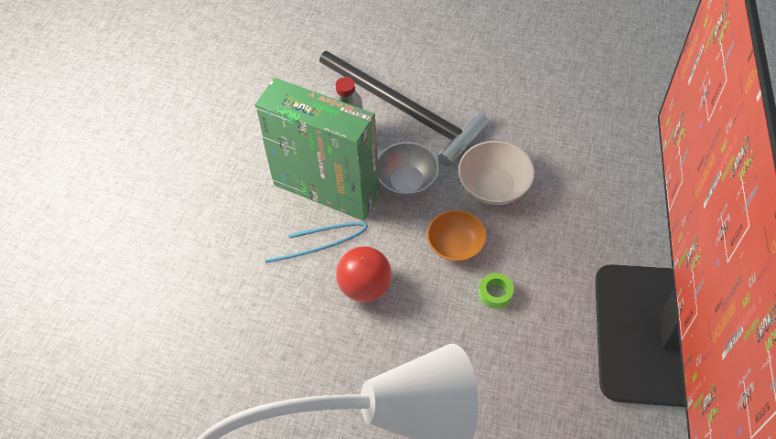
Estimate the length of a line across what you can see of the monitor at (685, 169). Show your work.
Physical span ≈ 48.9 cm
Opposite edges: (685, 41), (685, 406)
Span in the image = 406 - 41 = 365 px
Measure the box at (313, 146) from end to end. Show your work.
Physical span ≈ 19.3 cm
Opposite edges: (260, 127), (378, 170)
Span in the image = sqrt((378 - 260)^2 + (170 - 127)^2) = 126 px
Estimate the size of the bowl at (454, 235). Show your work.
Physical span ≈ 9.0 cm
Opposite edges: (427, 235), (485, 235)
Span in the image = 485 - 427 = 58 px
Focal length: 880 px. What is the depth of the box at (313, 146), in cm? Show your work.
Depth = focal length * physical span / span in the image = 880 * 19.3 / 126 = 134.8 cm
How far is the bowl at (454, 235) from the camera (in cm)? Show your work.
Depth = focal length * physical span / span in the image = 880 * 9.0 / 58 = 136.6 cm
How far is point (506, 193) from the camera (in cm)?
143.4
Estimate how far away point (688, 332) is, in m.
1.11
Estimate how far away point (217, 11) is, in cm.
168.3
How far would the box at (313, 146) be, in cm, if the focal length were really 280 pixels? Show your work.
Depth = focal length * physical span / span in the image = 280 * 19.3 / 126 = 42.9 cm
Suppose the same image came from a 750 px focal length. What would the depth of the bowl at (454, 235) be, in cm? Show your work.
Depth = focal length * physical span / span in the image = 750 * 9.0 / 58 = 116.4 cm
